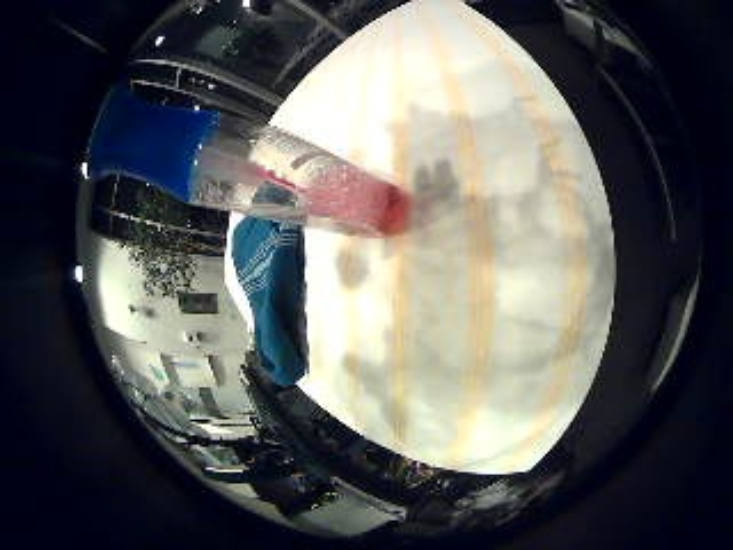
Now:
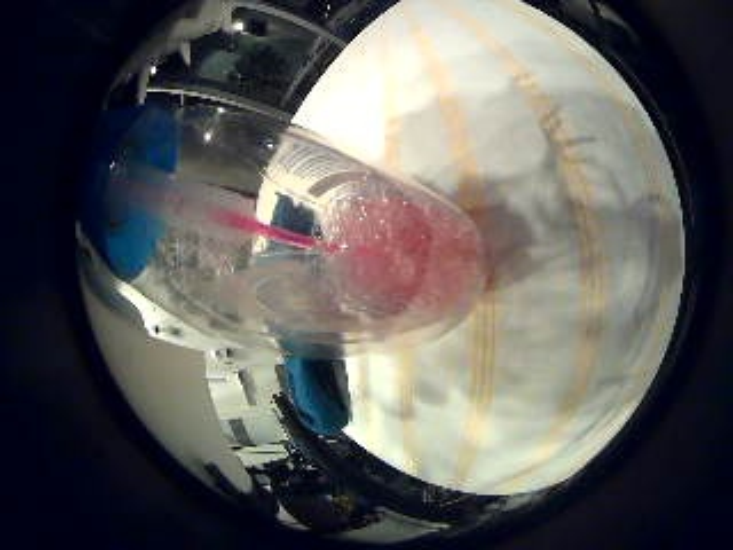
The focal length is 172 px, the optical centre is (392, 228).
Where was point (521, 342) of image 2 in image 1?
[423, 274]
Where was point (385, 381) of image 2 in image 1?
[334, 320]
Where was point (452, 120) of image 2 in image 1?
[399, 122]
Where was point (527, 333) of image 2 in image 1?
[428, 267]
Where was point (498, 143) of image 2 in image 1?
[423, 139]
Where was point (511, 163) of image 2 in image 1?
[428, 153]
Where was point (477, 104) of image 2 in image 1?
[418, 111]
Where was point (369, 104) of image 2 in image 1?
[349, 102]
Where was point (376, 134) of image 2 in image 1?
[349, 128]
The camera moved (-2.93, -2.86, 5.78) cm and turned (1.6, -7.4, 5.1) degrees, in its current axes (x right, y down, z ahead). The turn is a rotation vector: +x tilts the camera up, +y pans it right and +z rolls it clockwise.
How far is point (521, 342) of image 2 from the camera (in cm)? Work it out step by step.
In image 1: (423, 274)
Lens distortion: too large to triangulate
Estimated depth ~ 7.3 cm
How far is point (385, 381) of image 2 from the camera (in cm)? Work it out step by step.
In image 1: (334, 320)
Lens distortion: too large to triangulate
Estimated depth ~ 13.1 cm
